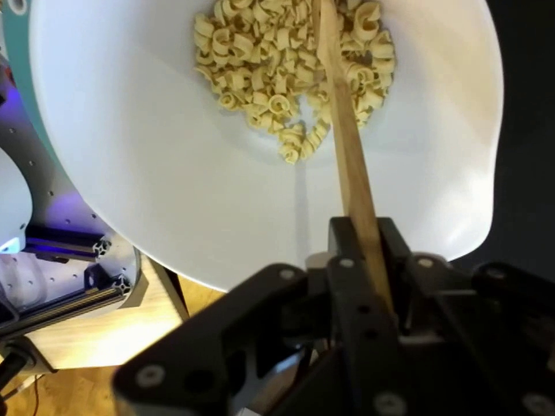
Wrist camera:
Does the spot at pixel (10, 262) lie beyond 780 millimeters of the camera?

no

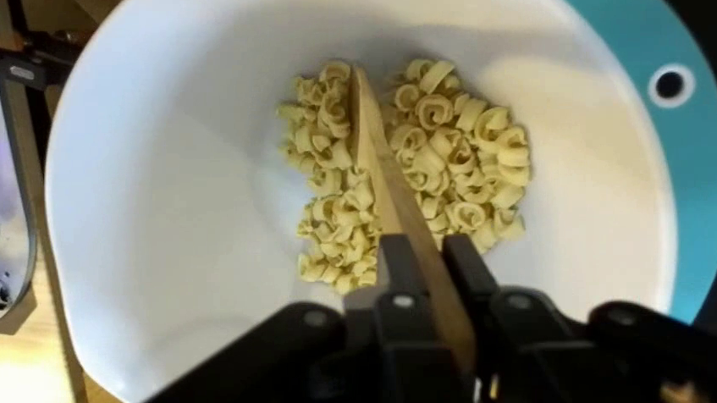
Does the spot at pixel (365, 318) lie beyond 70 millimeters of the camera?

yes

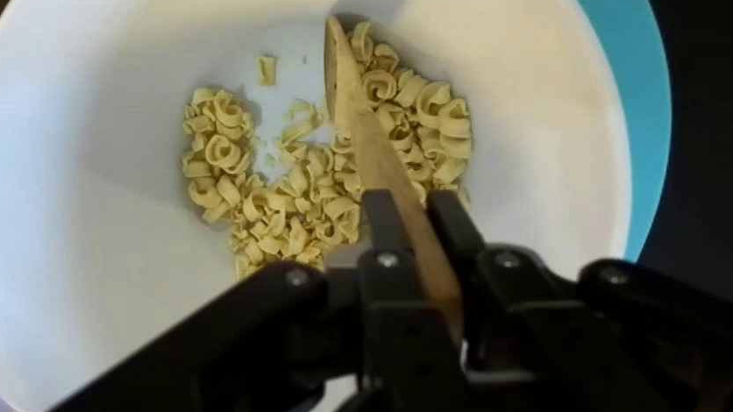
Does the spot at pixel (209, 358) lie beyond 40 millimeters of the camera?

yes

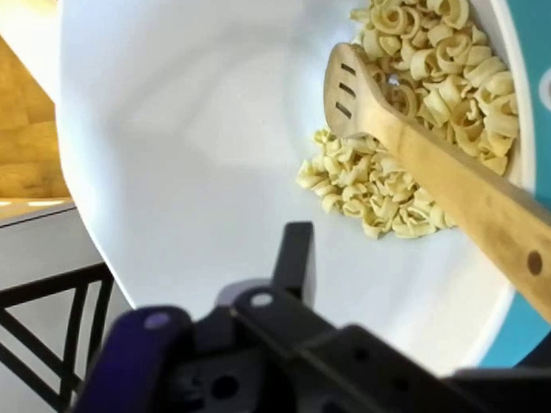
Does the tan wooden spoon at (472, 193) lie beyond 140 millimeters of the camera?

yes

